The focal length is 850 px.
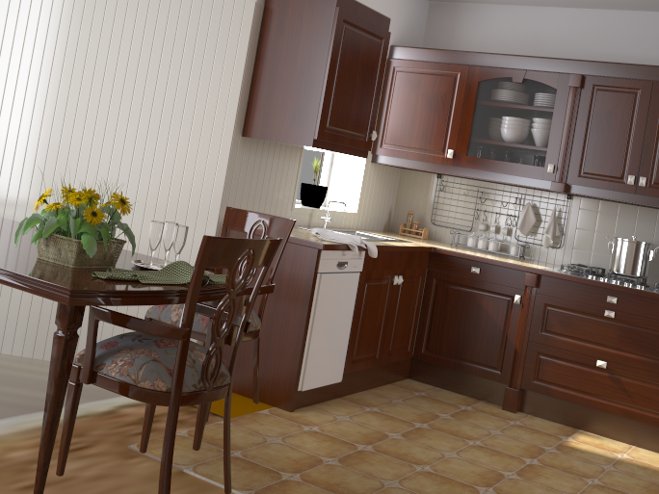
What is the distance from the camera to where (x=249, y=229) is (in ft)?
11.6

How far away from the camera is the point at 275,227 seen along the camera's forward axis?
11.4ft

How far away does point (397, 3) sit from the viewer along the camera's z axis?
5.42 metres

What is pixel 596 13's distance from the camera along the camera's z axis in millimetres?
5174

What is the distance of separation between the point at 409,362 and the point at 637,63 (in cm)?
229

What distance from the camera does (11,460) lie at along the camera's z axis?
307 cm

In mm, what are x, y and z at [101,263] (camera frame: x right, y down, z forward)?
(-679, 46, 2592)

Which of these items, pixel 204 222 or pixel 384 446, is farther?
pixel 204 222

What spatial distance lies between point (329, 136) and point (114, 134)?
1085 millimetres

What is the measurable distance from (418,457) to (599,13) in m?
3.04

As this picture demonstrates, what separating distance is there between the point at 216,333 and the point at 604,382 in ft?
9.43

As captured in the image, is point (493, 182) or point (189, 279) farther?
point (493, 182)

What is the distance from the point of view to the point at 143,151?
4.29 meters

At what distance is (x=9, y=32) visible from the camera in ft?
13.9

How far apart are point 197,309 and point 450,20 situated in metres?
3.69

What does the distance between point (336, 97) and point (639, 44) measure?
2102 millimetres

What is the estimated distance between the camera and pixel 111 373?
239 cm

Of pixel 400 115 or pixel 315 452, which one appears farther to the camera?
pixel 400 115

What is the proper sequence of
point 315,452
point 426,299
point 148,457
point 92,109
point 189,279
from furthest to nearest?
1. point 426,299
2. point 92,109
3. point 315,452
4. point 148,457
5. point 189,279

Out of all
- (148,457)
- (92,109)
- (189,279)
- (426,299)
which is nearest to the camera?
(189,279)

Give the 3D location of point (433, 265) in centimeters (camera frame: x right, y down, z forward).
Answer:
(62, 11, 513)

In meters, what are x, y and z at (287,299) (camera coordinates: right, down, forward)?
(-0.20, 0.25, 4.16)

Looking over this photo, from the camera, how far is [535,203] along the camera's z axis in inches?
212
